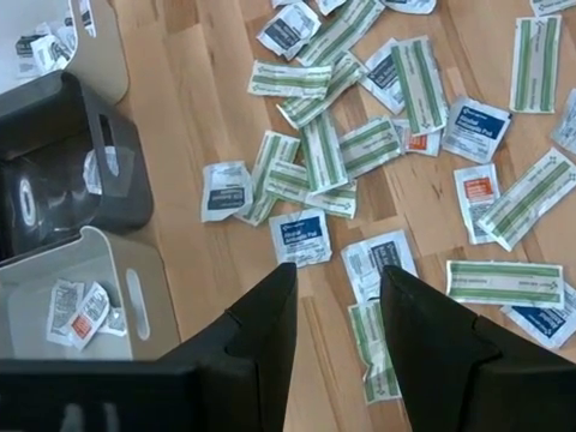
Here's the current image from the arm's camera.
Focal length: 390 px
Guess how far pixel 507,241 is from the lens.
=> 300 millimetres
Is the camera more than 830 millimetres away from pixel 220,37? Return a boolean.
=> false
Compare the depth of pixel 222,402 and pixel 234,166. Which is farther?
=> pixel 234,166
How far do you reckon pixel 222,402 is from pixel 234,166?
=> 338 millimetres
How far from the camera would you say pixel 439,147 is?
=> 326 millimetres
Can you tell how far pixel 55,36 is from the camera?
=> 422 millimetres
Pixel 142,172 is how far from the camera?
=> 385 millimetres
